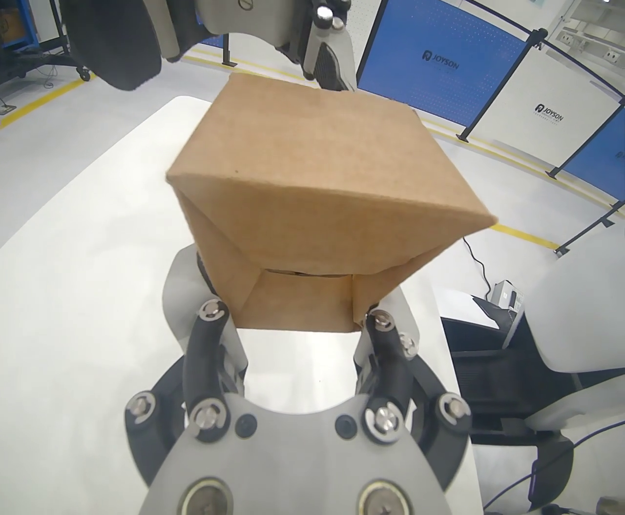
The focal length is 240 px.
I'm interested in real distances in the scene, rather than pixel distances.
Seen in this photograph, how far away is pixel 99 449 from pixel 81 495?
0.112ft

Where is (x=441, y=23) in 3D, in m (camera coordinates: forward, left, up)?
(2.010, -1.362, 2.275)

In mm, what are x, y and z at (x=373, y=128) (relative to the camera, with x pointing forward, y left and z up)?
(75, -24, 43)

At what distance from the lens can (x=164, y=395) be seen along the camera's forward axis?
0.245ft

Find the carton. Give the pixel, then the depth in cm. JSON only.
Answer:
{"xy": [313, 195], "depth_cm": 5.0}

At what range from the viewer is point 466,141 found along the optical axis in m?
2.782

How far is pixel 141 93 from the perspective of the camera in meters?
1.756

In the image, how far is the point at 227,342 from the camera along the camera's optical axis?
0.085 meters

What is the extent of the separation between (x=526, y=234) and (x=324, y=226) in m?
2.582

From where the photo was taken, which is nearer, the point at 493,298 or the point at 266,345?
the point at 266,345

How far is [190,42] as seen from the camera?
0.131 meters

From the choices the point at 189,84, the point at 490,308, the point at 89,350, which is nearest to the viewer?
the point at 89,350

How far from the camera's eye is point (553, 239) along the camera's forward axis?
6.277ft

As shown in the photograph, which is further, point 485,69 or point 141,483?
point 485,69

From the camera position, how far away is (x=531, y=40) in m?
1.927

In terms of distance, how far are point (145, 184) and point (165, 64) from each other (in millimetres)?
2801

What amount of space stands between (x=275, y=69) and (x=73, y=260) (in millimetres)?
3117

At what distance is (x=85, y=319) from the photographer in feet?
0.756
